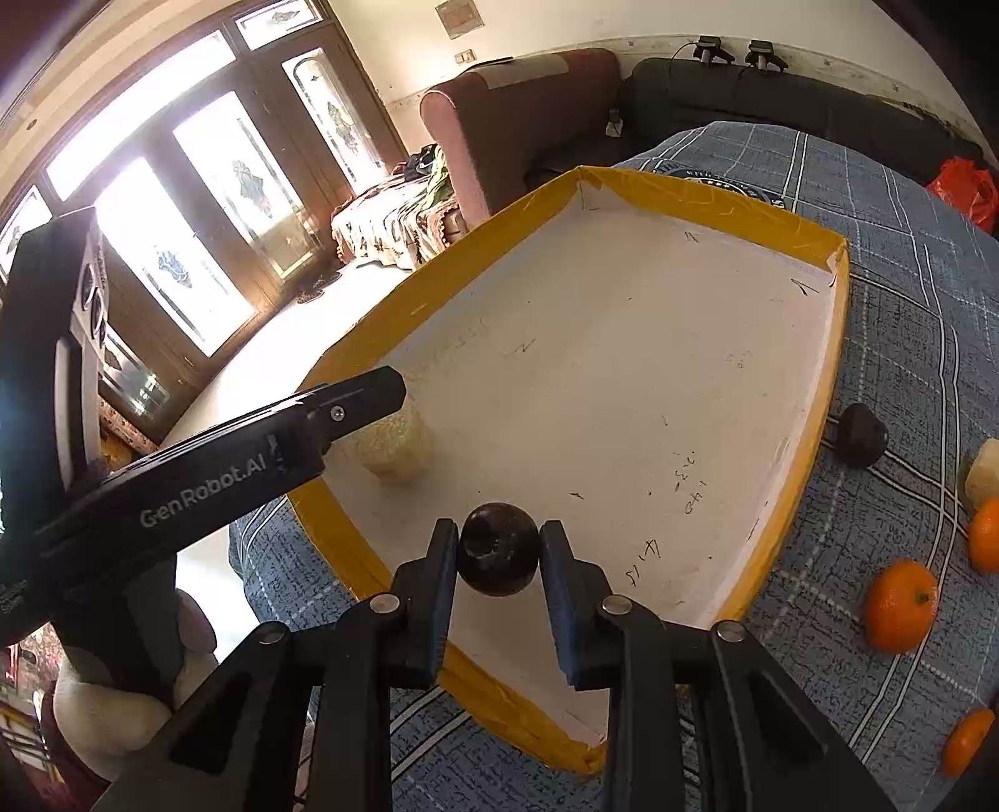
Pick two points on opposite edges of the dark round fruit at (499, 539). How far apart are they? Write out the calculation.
Physical span ~ 3.1 cm
Opposite edges: (494, 597), (503, 502)
Apparent span = sqrt((503 - 494)**2 + (597 - 502)**2) = 95 px
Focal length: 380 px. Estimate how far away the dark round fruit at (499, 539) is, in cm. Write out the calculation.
Distance = focal length * physical span / apparent span = 380 * 3.1 / 95 = 12.4 cm
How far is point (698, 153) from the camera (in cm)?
33.3
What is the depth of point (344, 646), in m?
0.06
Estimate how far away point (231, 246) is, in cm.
206.1
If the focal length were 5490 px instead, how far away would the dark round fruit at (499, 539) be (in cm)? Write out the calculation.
Distance = focal length * physical span / apparent span = 5490 * 3.1 / 95 = 179.1 cm
